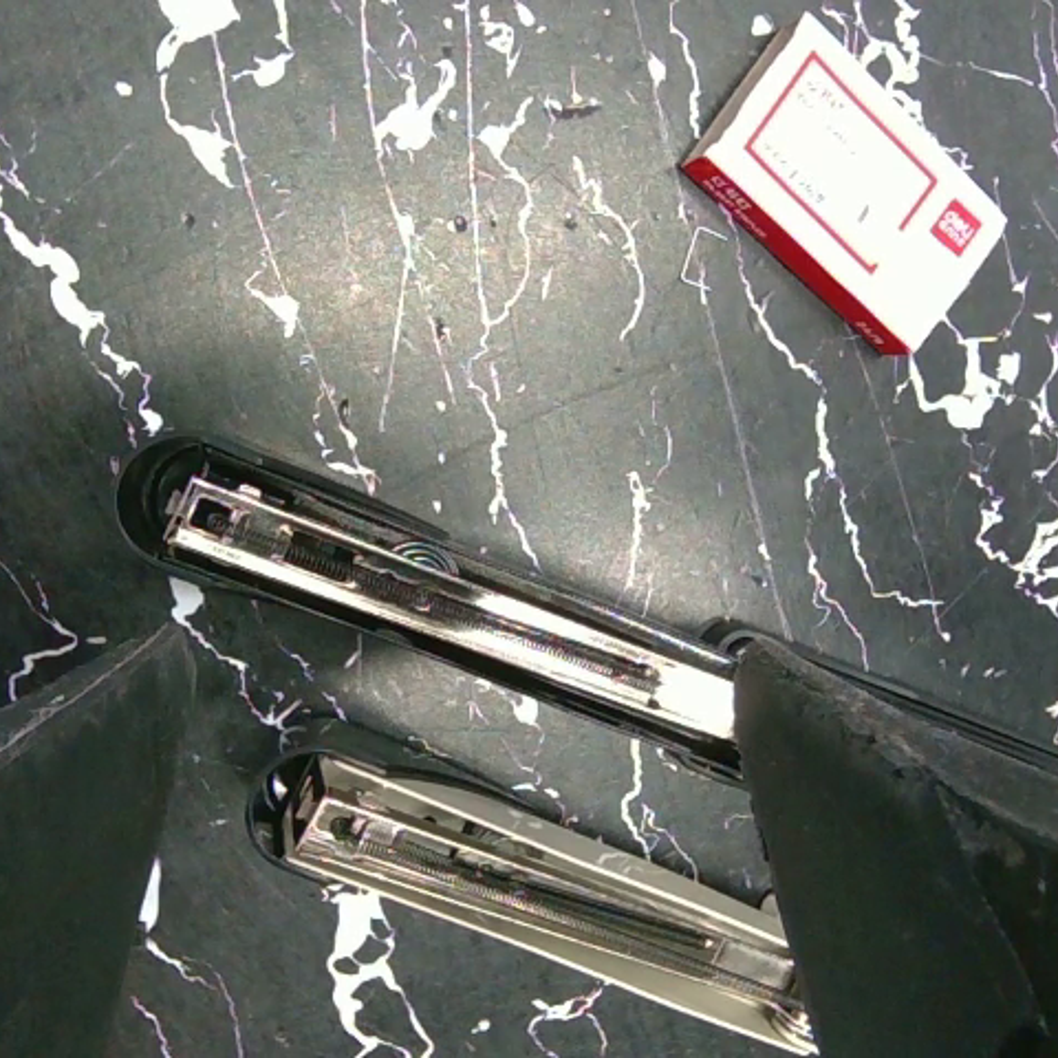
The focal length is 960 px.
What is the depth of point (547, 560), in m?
0.219
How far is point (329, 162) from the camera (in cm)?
19.5
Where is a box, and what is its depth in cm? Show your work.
Pixel: (814, 159)
Endpoints: (781, 262), (912, 121)
Span in the image = sqrt((912 - 781)^2 + (262 - 121)^2) = 192 px
Actual span ≈ 4.1 cm
Depth = focal length * actual span / span in the image = 960 * 4.1 / 192 = 20.5 cm
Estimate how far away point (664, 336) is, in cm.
21.6
